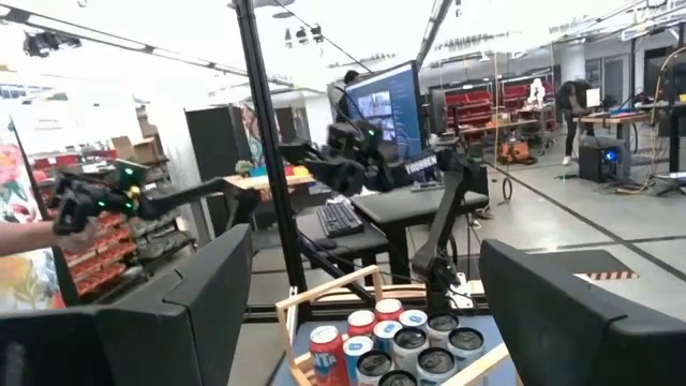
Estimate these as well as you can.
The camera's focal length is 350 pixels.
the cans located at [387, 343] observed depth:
2 feet.
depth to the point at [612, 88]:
15 feet.
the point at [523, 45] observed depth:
14 feet.
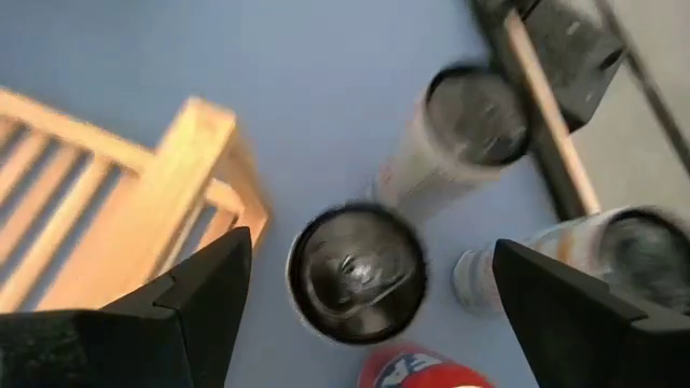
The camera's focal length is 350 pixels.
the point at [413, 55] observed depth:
1 foot.
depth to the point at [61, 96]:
1 foot.
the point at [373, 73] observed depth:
1 foot.
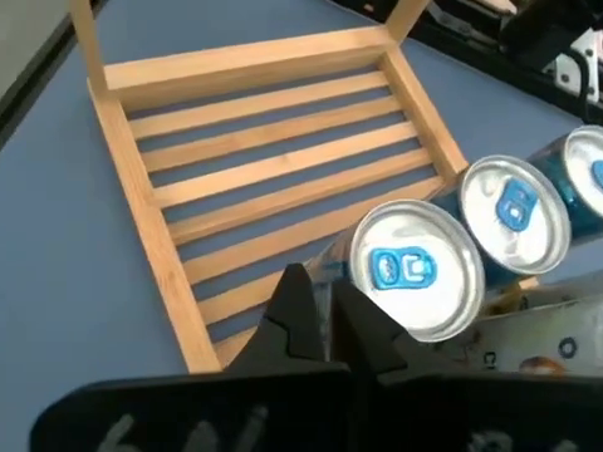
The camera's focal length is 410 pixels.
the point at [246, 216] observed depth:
1 foot.
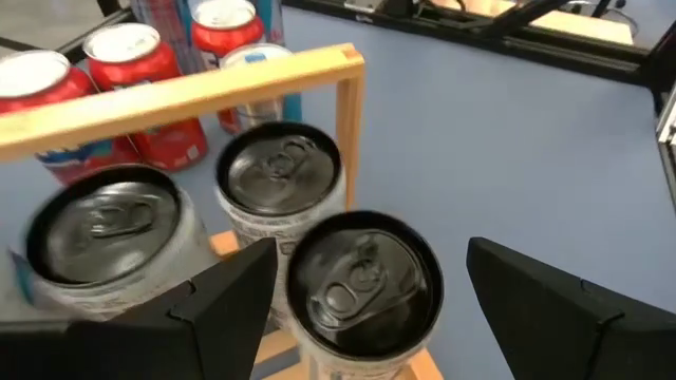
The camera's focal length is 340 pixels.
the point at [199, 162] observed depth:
1 foot.
